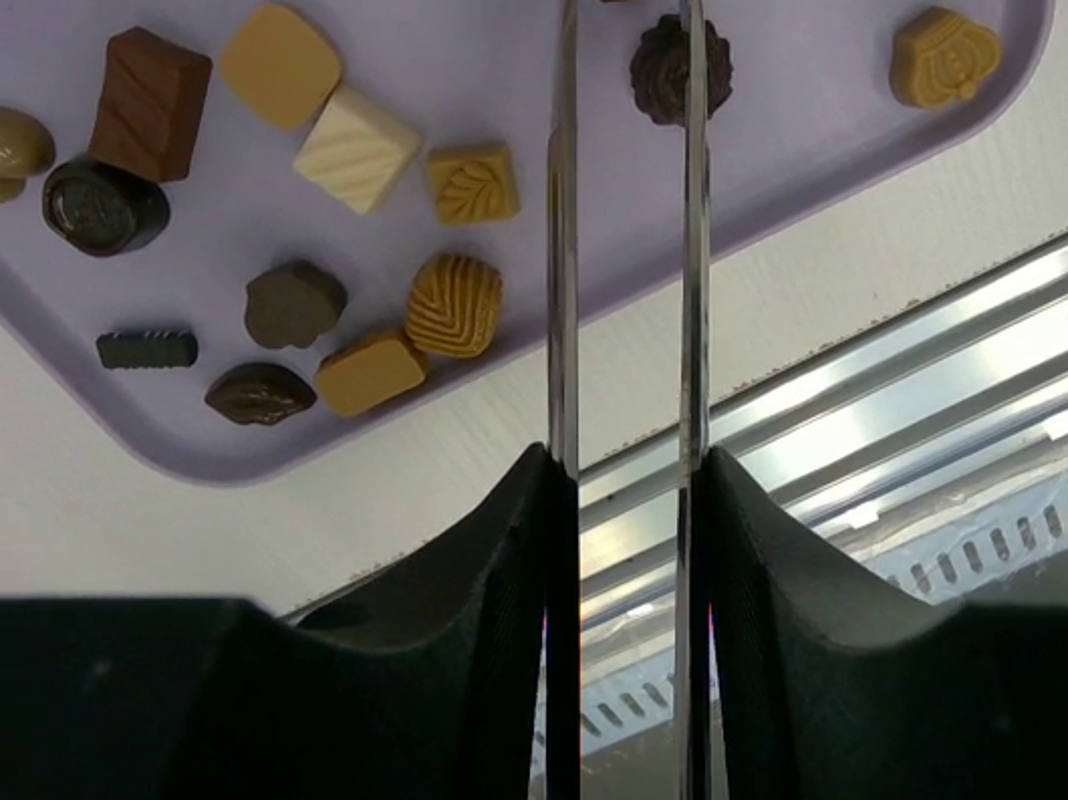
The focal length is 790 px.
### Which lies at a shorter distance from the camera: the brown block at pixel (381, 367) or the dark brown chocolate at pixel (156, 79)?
the dark brown chocolate

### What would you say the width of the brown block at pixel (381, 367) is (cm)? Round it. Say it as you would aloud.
two centimetres

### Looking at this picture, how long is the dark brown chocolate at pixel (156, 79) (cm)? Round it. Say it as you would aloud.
four centimetres

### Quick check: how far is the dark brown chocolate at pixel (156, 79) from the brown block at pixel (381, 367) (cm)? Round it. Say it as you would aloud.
ten centimetres

